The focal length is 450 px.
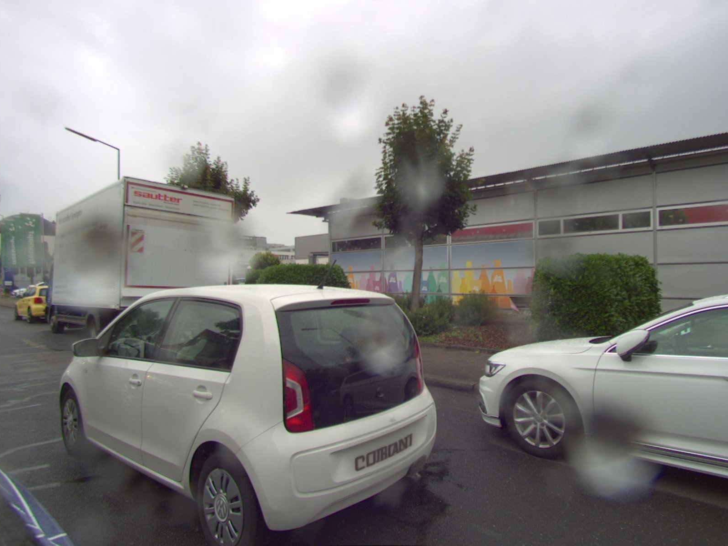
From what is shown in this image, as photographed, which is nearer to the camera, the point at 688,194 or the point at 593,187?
the point at 688,194

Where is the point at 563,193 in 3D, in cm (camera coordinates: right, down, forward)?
(688, -267, 1536)

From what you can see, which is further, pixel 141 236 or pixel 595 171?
pixel 595 171

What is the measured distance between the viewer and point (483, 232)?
693 inches

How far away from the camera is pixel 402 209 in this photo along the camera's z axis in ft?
40.3

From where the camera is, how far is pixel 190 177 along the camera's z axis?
20.5 meters

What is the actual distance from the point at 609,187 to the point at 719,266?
377cm

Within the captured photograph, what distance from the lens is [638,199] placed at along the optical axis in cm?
1377

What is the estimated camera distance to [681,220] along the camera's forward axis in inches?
511

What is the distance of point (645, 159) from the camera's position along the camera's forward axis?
529 inches

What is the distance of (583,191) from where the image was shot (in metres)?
14.9

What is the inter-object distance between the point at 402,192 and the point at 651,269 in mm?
6144

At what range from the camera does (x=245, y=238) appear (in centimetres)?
1144

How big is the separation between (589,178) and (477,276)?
5.26 m

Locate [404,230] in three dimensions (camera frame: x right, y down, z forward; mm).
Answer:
(1182, -1194, 13006)

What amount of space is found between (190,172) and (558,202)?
15.6 metres

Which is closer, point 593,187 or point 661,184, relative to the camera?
point 661,184

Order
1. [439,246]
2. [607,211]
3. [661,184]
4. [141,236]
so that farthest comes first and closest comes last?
[439,246] → [607,211] → [661,184] → [141,236]

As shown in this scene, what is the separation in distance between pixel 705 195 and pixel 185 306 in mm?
14687

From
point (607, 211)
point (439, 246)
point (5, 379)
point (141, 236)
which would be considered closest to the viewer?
point (5, 379)

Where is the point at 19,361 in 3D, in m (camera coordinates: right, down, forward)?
(-6.65, 1.65, 9.03)

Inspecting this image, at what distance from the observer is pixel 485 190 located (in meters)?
17.4

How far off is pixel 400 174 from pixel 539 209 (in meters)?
6.22
